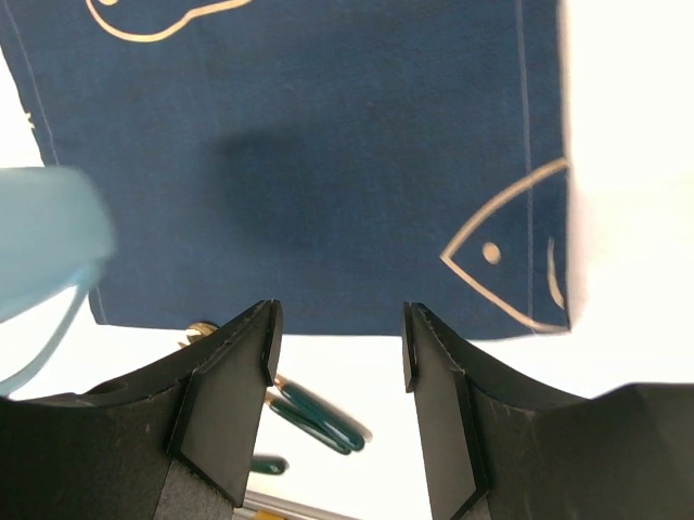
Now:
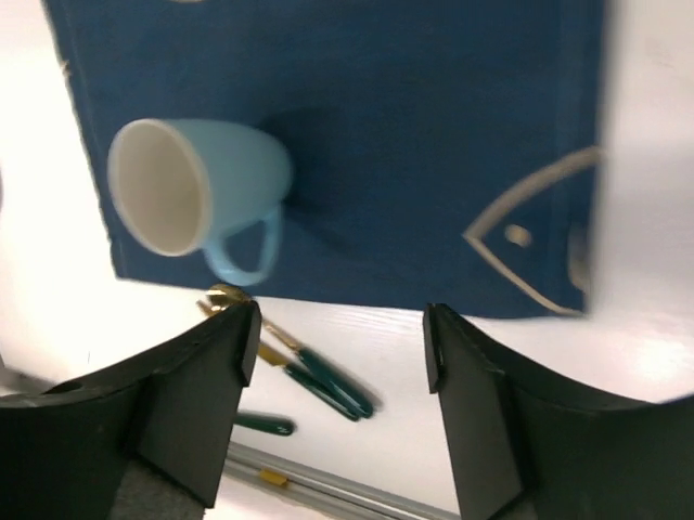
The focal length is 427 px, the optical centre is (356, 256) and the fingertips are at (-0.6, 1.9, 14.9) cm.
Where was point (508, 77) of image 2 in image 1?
[467, 96]
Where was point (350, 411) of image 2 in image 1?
[340, 445]
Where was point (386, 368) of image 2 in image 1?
[371, 400]
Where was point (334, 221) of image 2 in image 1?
[309, 251]
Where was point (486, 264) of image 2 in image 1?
[463, 285]
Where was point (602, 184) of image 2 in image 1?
[571, 196]
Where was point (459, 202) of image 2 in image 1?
[431, 224]
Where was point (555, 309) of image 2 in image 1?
[533, 326]
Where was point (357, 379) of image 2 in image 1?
[344, 413]
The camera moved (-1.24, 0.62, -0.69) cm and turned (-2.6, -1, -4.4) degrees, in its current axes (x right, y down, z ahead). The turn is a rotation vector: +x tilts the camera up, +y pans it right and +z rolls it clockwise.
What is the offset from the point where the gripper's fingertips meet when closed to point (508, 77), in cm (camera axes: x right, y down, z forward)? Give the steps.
Same point in image 1: (467, 96)
Lens distortion: small
With the camera's turn undone = (467, 96) rotated by (2.6, 1, 4.4) degrees = (490, 82)
Shift in x = 490 - 508 = -18 px
Pixels from centre = 490 - 356 = 134 px
Depth = (focal length * move right - pixels from centre * move ahead) / shift = (427 * (-1.24) - 134 * (-0.69)) / (-18) = (-529.48 - (-92.46)) / (-18) = -437.02 / (-18) = 24.3 cm
Right of the camera: about 8.7 cm
Down from the camera: about -10.3 cm
Offset = (right, down, depth) - fingertips = (8.7, -10.3, 24.3) - (-0.6, 1.9, 14.9) = (9.3, -12.2, 9.4) cm
Would the fingertips close on that exact spot? no
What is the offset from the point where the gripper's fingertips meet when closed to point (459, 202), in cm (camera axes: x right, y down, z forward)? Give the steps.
Same point in image 1: (431, 224)
Lens distortion: small
With the camera's turn undone = (431, 224) rotated by (2.6, 1, 4.4) degrees = (442, 211)
Shift in x = 442 - 459 = -17 px
Pixels from centre = 442 - 356 = 86 px
Depth = (focal length * move right - pixels from centre * move ahead) / shift = (427 * (-1.24) - 86 * (-0.69)) / (-17) = (-529.48 - (-59.34)) / (-17) = -470.14 / (-17) = 27.7 cm
Right of the camera = (x - centre x) * depth / focal length = (459 - 356) * 27.7 / 427 = 6.7 cm
Down from the camera = (y - centre y) * depth / focal length = (202 - 256) * 27.7 / 427 = -3.5 cm
Offset = (right, down, depth) - fingertips = (6.7, -3.5, 27.7) - (-0.6, 1.9, 14.9) = (7.3, -5.4, 12.8) cm
Would the fingertips close on that exact spot? no
